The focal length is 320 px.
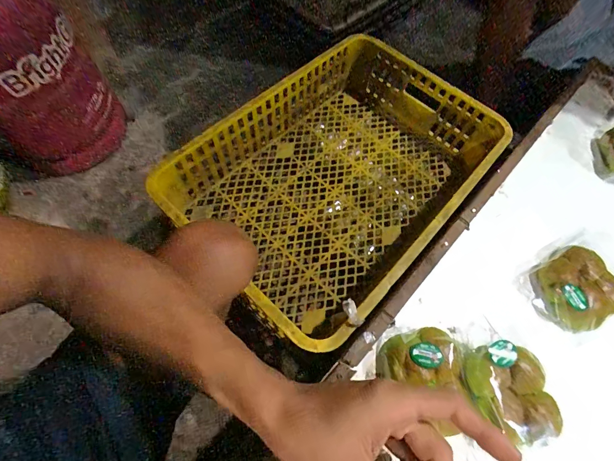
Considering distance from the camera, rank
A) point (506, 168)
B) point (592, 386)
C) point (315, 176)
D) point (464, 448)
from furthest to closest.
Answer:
1. point (315, 176)
2. point (506, 168)
3. point (592, 386)
4. point (464, 448)

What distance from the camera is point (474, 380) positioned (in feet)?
1.32

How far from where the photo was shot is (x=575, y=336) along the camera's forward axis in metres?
0.47

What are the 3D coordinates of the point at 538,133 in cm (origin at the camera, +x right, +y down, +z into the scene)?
(46.7, -19.6, 65.7)

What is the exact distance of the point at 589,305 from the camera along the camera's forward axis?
0.46m

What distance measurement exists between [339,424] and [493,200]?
50.1 centimetres

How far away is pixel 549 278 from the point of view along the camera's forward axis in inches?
19.23

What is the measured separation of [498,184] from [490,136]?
225mm

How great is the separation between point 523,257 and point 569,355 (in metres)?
0.15

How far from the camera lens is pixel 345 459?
192 millimetres

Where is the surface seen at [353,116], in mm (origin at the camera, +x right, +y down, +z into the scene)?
(118, -292, 831)

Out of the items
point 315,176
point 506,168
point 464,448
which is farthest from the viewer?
point 315,176

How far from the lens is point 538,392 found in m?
0.40

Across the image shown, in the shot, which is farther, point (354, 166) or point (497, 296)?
point (354, 166)

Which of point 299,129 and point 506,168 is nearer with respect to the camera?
point 506,168

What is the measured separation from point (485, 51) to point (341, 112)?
1.345 ft

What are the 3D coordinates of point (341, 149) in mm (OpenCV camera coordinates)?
(83, -194, 779)

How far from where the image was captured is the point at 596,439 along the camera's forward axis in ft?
1.37

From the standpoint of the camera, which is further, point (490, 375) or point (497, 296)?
point (497, 296)

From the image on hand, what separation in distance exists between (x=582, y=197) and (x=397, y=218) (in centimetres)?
33.1

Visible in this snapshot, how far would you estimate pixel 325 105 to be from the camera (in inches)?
33.36

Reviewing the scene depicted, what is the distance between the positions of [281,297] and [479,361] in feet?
1.09

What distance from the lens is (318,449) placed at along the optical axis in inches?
7.74
